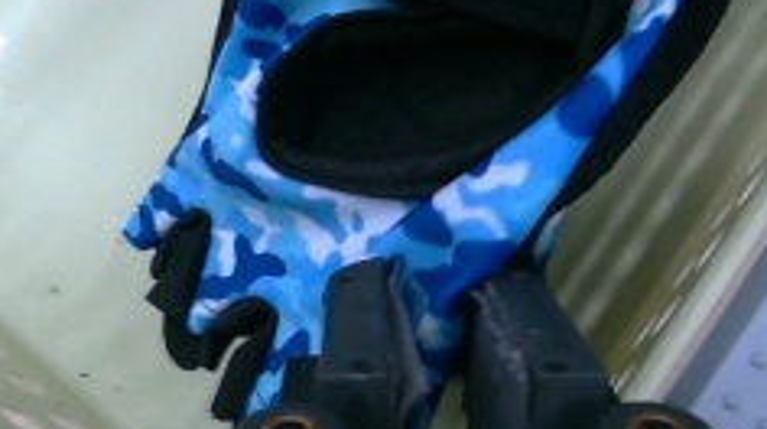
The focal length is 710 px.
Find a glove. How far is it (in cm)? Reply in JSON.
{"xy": [472, 17], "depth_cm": 9.9}
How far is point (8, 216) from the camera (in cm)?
19.9
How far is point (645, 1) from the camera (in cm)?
9.4
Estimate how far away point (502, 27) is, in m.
0.101
